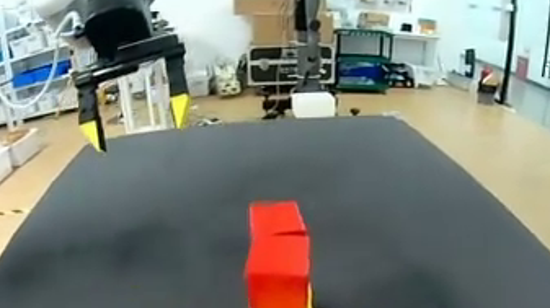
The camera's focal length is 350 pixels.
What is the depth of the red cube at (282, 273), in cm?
16.4
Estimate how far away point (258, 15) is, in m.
3.51
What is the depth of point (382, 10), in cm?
401.1
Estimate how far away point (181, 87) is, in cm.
34.2
